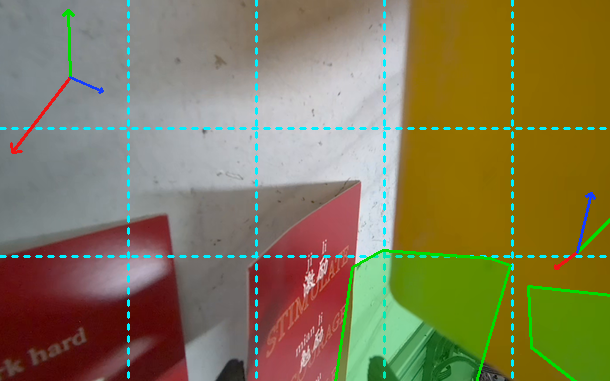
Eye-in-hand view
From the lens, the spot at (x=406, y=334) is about 10.9in away.
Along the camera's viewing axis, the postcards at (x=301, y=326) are 5.6in out.
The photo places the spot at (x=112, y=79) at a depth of 2.7in.
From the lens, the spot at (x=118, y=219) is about 3.0in away.
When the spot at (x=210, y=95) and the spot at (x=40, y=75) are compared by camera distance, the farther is the spot at (x=210, y=95).
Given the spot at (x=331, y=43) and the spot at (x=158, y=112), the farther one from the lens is the spot at (x=331, y=43).
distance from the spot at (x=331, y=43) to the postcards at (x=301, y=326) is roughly 4.7in
